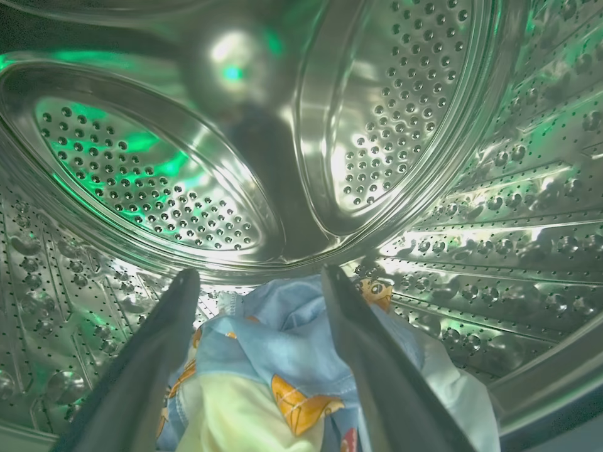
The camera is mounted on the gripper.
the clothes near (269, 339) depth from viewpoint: 16.7 cm
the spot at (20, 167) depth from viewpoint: 30.0 cm
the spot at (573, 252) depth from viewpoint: 23.8 cm
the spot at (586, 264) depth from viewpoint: 22.6 cm
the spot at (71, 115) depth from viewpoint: 30.4 cm
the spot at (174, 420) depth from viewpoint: 17.6 cm
